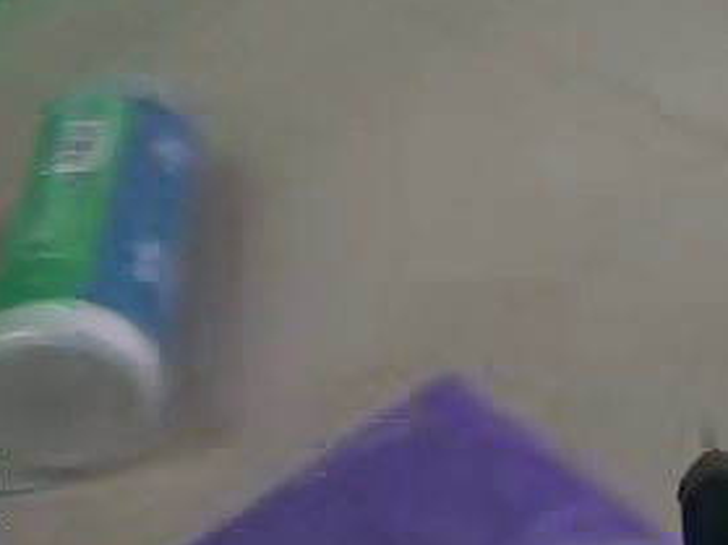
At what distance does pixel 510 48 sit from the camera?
0.411 metres

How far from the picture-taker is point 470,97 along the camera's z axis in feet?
1.272

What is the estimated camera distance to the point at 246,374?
0.292 meters

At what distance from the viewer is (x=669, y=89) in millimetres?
367

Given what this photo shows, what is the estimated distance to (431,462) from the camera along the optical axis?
0.188m

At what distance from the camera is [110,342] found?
262mm

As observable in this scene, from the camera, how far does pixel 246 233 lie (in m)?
0.348

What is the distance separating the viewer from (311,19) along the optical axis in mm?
465

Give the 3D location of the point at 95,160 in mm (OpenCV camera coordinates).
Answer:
(-83, -35, 317)

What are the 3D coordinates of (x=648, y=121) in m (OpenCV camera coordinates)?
(0.091, -0.048, 0.355)

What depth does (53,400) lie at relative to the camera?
0.270 m
